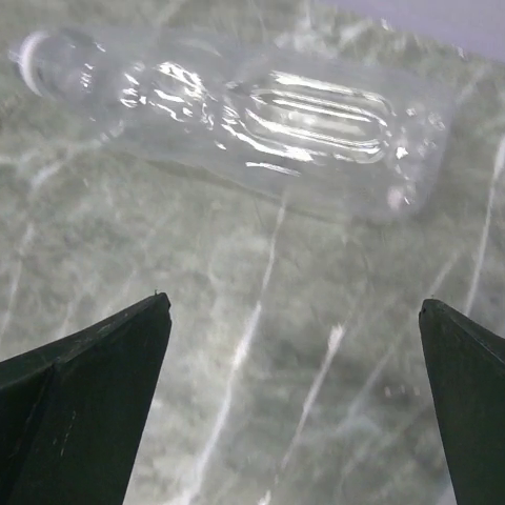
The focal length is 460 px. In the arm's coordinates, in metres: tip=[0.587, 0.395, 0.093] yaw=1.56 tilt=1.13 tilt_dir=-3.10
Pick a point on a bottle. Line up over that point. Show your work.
Bottle: at (319, 130)
Where the gripper would land: (315, 327)
Error right in the picture ≈ 0.003 m
Error up in the picture ≈ 0.101 m
Picture right, in the arm's axes = (cos(yaw), sin(yaw)) = (cos(1.56), sin(1.56)) = (0.011, 1.000)
Picture up, in the arm's axes = (-sin(yaw), cos(yaw)) = (-1.000, 0.011)
Move = error right * picture right + error up * picture up = 0.003 * (0.011, 1.000) + 0.101 * (-1.000, 0.011) = (-0.101, 0.004) m
Target = tip + move = (0.587, 0.395) + (-0.101, 0.004) = (0.486, 0.399) m
Length of the move = sqrt((-0.101)^2 + 0.004^2) = 0.101 m
Lined up already (within 0.02 m)? 0.101 >= 0.02, so no
